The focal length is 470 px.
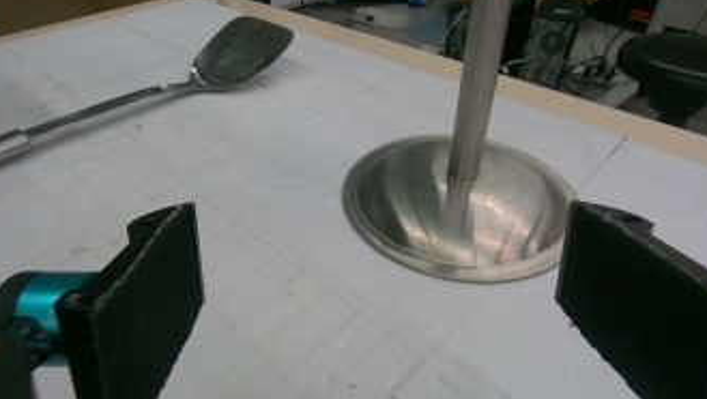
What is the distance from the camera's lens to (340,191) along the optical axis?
1.005ft

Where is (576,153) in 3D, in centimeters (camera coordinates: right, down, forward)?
(16.1, -3.3, 34.6)

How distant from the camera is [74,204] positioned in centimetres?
29.1

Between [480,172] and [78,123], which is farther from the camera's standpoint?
[78,123]

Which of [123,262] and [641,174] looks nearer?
[123,262]

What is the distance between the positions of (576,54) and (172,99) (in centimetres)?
209.5

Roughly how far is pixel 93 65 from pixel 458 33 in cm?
141.7

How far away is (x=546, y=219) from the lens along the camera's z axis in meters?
0.276

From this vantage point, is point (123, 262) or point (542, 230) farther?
point (542, 230)

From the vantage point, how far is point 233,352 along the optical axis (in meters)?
0.209

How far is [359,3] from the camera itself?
113.33 inches

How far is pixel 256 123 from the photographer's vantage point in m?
0.379

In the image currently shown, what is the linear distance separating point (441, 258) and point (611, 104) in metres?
1.713

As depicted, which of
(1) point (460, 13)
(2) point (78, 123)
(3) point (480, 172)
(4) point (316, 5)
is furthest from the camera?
(4) point (316, 5)

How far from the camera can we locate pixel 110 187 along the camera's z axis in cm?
30.7

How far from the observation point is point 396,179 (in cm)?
30.6

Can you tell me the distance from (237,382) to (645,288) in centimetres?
16.5

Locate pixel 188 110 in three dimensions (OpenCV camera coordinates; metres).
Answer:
(-0.142, -0.077, 0.396)

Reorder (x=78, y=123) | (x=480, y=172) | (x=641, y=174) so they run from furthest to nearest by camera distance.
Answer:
(x=78, y=123)
(x=641, y=174)
(x=480, y=172)

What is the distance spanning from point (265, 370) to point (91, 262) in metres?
0.125

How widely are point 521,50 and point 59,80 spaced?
167.7 centimetres

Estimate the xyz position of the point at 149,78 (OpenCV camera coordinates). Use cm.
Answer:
(-20.0, -11.9, 45.0)

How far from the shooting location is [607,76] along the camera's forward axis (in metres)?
1.887
